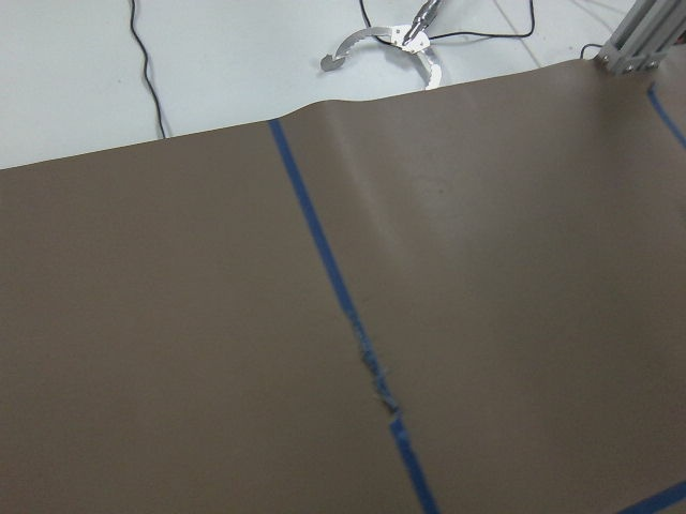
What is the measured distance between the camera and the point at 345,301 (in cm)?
38.9

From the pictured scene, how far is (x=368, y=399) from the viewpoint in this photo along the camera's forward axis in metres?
0.358

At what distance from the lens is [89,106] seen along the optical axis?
563 mm

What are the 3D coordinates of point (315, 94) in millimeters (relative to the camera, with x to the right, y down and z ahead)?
(-34, -203, 613)

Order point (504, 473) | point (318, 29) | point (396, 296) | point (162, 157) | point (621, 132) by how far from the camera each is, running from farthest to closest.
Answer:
point (318, 29)
point (621, 132)
point (162, 157)
point (396, 296)
point (504, 473)

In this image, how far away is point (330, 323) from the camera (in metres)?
0.379

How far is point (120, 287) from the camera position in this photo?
372mm

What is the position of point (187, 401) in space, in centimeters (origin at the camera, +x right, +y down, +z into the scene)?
(-10.8, 9.7, 34.3)

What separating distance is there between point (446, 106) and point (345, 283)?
0.218 meters

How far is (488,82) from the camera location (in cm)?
51.2

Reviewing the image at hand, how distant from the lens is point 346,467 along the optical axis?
336 millimetres

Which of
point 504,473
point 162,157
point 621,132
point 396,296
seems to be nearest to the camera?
point 504,473

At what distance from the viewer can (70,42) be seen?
0.600 metres

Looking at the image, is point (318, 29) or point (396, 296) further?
point (318, 29)

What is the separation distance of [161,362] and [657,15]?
1.775ft

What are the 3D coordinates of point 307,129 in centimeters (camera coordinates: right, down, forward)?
(-3.3, -12.0, 45.8)

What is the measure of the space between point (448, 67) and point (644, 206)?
12.56 inches

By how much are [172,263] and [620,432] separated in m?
0.359

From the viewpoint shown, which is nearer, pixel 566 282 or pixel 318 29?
pixel 566 282

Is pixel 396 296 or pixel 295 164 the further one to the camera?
pixel 295 164

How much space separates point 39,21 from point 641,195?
707 mm

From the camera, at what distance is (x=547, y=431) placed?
362mm

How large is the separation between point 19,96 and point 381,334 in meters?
0.492
